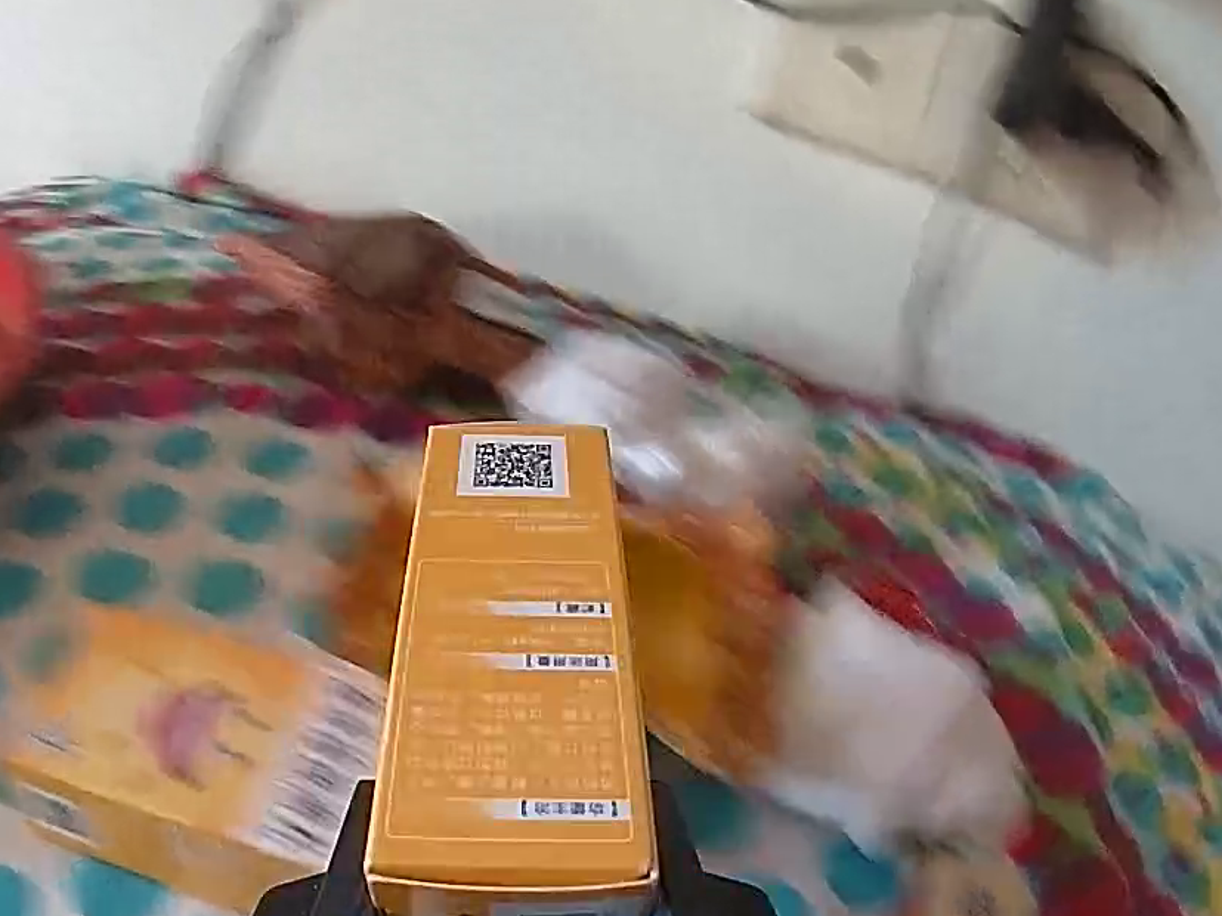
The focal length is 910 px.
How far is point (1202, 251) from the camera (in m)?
0.31
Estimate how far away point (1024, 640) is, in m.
0.30
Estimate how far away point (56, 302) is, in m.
0.37
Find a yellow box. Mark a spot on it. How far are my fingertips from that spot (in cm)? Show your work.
Where the fingertips would meet: pixel (522, 826), depth ≈ 12.9 cm
Yellow box: pixel (513, 836), depth ≈ 9.0 cm
Ahead = object depth − fingertip depth = 9.0 − 12.9 = -3.9 cm
Right of the fingertips ≈ -0.1 cm
Down from the fingertips ≈ -1.0 cm
Distance = √(ahead² + right² + down²) = √((-3.9)² + (-0.1)² + (-1.0)²) = 4.0 cm
